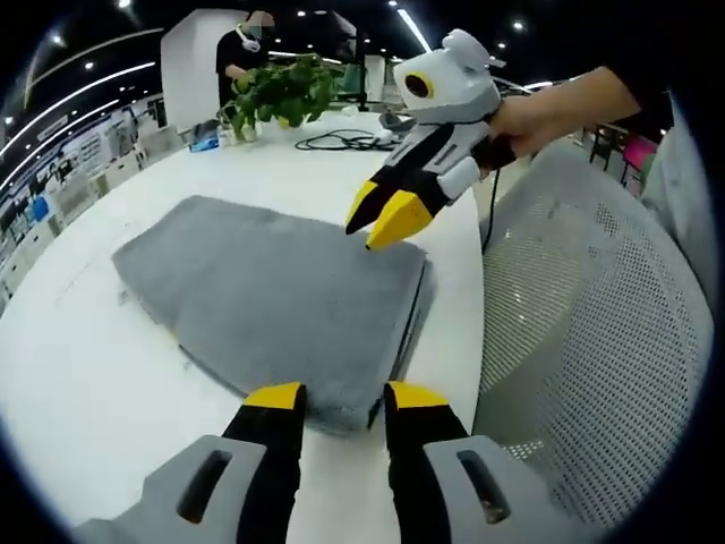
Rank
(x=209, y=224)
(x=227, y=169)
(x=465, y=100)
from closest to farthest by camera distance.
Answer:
(x=465, y=100), (x=209, y=224), (x=227, y=169)

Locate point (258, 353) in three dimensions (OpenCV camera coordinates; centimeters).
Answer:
(-6.5, 5.2, 14.7)

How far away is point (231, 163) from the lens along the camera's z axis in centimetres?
50.8

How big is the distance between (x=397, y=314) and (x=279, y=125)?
2.247 feet

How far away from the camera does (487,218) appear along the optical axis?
309 millimetres

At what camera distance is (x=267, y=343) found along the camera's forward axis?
0.499 ft

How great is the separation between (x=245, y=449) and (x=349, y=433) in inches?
3.58

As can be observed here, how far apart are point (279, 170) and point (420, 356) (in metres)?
0.440

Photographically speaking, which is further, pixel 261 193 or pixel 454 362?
pixel 261 193

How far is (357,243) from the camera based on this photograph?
23.8 cm

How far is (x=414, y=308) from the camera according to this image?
18.3 cm

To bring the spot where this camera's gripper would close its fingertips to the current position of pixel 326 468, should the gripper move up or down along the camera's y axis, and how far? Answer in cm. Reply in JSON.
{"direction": "down", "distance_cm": 6.2}

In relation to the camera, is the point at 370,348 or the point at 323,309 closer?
the point at 370,348

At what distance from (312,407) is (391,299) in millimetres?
99

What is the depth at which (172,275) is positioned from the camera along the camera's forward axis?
19.4 cm

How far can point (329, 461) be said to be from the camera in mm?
110

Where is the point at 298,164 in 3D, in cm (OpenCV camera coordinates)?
(-12.3, -23.8, 46.8)

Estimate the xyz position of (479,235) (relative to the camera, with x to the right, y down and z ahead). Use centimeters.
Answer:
(17.0, -5.6, 29.5)

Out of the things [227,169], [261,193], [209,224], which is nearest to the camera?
[209,224]

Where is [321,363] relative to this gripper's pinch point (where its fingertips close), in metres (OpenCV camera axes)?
(-0.019, 0.004, 0.019)

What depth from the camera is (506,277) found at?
208 mm

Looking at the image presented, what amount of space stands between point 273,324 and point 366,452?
108 millimetres

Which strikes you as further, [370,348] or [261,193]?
[261,193]

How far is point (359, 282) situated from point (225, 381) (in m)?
0.131

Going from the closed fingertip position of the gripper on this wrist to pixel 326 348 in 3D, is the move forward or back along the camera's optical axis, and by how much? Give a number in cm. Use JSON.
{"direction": "forward", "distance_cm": 2.7}

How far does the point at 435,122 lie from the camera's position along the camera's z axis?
7.16 inches

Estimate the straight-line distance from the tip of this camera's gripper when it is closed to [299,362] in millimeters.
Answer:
39
